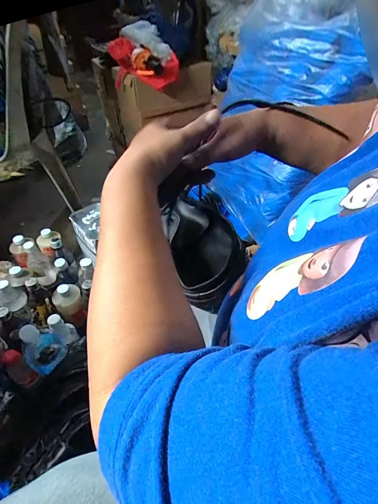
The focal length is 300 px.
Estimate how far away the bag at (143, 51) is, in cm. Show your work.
Endpoints: (109, 55), (176, 55)
Real span: about 21.9 cm
Span in the image = 176 - 109 = 67 px
Distance = focal length * real span / span in the image = 300 * 21.9 / 67 = 98.1 cm
